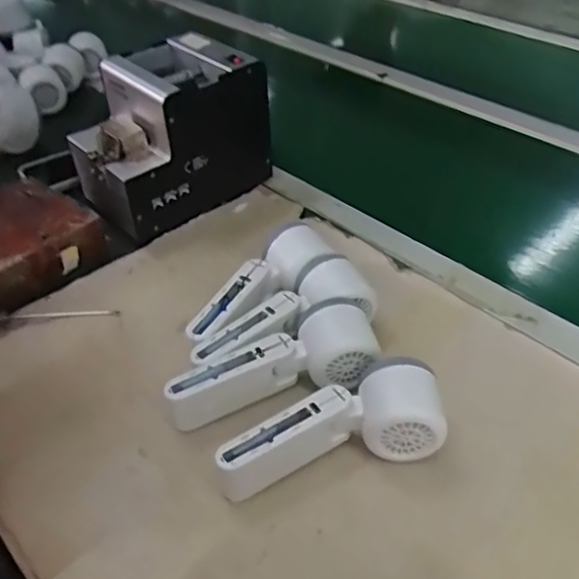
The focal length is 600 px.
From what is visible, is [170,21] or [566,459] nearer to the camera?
[566,459]

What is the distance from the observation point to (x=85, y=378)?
0.454 m

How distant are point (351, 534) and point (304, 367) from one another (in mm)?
127

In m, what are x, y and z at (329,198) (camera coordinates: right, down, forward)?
(0.045, -0.101, 0.672)

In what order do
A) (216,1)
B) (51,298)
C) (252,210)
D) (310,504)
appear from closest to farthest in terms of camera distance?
(310,504)
(51,298)
(252,210)
(216,1)

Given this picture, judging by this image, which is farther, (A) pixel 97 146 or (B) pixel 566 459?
(A) pixel 97 146

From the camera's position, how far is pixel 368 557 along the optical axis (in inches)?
15.22

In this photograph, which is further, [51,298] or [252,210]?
[252,210]

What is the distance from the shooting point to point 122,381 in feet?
1.513

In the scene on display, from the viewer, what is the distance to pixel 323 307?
0.483 m

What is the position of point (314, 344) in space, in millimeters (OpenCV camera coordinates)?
(20, 43, 467)

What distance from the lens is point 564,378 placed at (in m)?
0.482

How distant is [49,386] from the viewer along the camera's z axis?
0.446 meters

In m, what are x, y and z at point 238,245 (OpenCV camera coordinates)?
(-0.050, -0.043, 0.589)

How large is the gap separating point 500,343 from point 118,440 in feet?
1.046

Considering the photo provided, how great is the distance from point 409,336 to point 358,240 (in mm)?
135

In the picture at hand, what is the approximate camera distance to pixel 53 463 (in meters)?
0.432

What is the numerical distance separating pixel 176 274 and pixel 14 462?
20.8 cm

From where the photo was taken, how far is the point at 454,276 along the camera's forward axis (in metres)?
0.576

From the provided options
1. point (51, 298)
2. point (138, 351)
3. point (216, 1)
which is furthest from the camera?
point (216, 1)

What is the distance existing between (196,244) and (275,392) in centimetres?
19.8

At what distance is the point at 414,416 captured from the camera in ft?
1.330

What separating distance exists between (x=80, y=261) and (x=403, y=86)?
547mm
